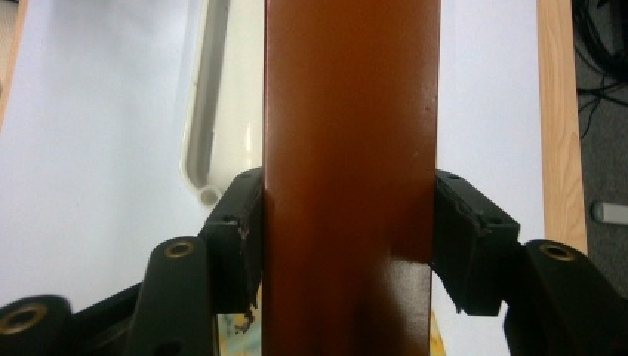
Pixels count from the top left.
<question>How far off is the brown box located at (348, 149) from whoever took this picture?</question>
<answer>7.8 cm</answer>
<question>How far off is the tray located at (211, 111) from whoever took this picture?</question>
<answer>27.3 cm</answer>
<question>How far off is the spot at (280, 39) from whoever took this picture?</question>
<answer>7.8 cm</answer>
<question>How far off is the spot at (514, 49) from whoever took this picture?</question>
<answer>36.4 cm</answer>
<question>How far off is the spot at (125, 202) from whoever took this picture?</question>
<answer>25.3 cm</answer>
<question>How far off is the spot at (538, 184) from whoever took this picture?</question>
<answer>34.9 cm</answer>
